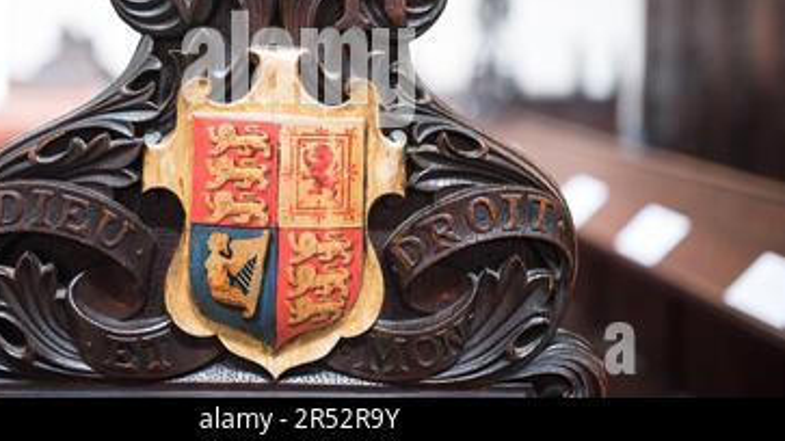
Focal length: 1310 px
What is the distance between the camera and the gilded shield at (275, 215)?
843 millimeters, roughly.

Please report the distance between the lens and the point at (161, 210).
It's about 862 millimeters away.

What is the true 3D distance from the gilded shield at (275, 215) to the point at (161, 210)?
approx 78 millimeters

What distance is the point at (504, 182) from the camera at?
The camera is 873 millimeters from the point at (504, 182).

